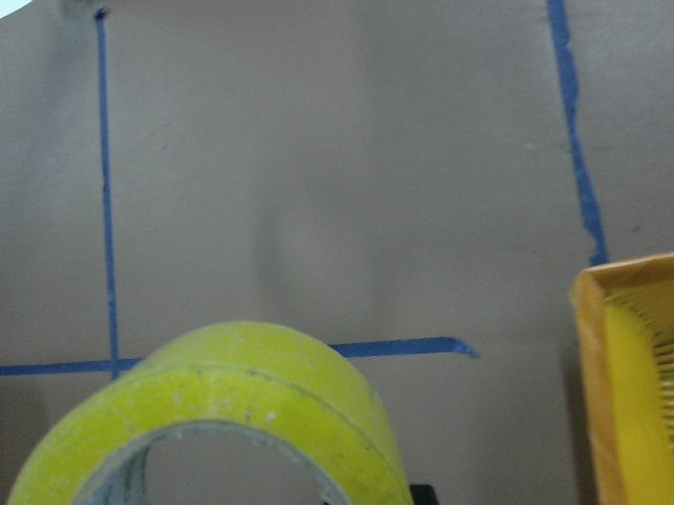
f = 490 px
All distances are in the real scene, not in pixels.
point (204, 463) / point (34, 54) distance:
47.1 cm.
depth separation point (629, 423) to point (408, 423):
9.8 cm.
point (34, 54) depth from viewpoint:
53.2 cm.
